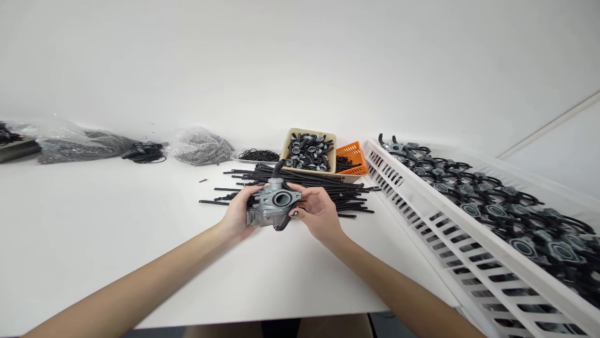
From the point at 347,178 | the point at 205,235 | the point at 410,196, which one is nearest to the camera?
the point at 205,235

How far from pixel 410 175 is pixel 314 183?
0.701 ft

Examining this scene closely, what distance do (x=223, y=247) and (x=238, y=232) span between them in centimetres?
3.3

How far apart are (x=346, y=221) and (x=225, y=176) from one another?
0.34 metres

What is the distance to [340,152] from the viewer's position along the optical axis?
1.680 feet

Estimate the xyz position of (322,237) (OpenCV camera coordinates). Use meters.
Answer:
(0.033, 0.134, 0.221)

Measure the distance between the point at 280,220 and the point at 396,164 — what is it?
32.4 centimetres

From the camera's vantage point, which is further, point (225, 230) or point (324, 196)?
point (324, 196)

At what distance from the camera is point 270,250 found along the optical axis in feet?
0.81

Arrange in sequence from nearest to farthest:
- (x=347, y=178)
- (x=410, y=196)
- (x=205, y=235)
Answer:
(x=205, y=235) → (x=410, y=196) → (x=347, y=178)

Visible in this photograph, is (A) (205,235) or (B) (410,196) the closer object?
(A) (205,235)

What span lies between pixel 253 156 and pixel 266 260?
36.5 centimetres

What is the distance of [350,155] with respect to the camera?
1.658 feet

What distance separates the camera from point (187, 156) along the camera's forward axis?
0.40 meters

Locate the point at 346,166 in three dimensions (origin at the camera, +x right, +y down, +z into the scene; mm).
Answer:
(147, -11, 470)

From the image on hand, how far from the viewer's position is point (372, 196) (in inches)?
16.32

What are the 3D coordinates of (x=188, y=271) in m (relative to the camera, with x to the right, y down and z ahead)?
(-0.138, 0.167, 0.188)

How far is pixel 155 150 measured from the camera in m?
0.46

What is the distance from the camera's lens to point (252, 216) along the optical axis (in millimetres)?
229

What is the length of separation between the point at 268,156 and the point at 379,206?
1.246ft

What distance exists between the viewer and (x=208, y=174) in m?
0.41

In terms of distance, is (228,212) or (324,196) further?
(324,196)

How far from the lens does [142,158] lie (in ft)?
1.44
